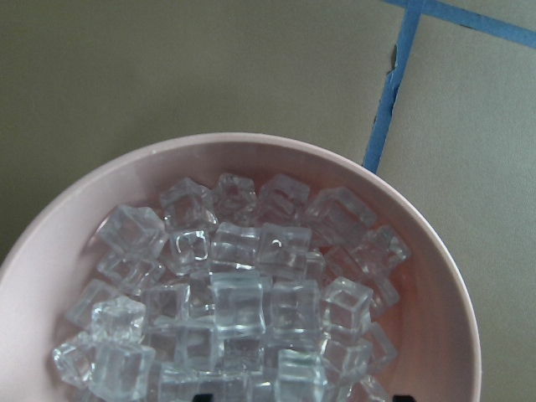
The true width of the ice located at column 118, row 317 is 2.4 centimetres.
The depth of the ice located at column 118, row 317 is 18.6 centimetres.
